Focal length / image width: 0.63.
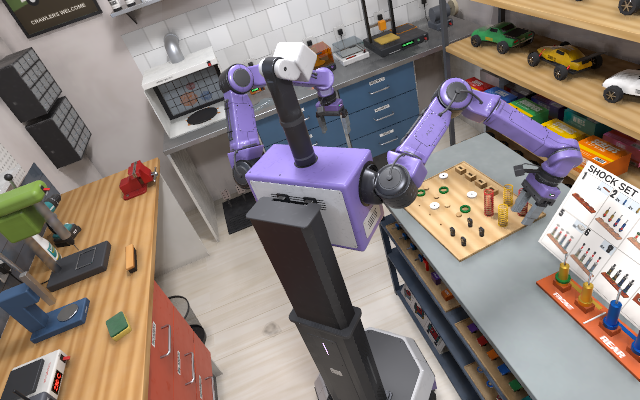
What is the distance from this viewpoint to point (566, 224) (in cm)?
126.4

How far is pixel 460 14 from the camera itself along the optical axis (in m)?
3.07

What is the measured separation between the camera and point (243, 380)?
2.17 meters

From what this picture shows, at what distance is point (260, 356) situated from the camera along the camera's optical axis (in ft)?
7.42

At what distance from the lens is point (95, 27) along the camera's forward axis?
265.7 centimetres

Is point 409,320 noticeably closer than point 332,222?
No

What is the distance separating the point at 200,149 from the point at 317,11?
138.8 cm

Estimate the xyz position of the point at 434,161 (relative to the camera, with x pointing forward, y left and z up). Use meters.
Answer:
(1.844, -0.514, 0.173)

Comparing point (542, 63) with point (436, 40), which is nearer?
point (542, 63)

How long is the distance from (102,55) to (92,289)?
177.6 cm

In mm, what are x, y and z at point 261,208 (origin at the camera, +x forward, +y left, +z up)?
(1109, 158, -23)

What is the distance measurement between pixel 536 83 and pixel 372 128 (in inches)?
46.80

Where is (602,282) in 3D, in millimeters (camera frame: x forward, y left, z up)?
(1153, -793, -232)

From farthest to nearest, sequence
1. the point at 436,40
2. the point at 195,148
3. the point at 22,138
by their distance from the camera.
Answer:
the point at 195,148, the point at 436,40, the point at 22,138

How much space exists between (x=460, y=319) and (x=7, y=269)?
6.156 feet

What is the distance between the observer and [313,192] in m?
1.08

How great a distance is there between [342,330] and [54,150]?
87.18 inches

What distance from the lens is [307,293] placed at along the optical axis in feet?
4.00

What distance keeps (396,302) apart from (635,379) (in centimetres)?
136.9

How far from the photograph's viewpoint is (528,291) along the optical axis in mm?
1230

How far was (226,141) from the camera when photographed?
3.33 m

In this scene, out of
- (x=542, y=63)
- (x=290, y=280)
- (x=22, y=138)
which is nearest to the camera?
(x=290, y=280)

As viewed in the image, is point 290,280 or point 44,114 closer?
point 290,280
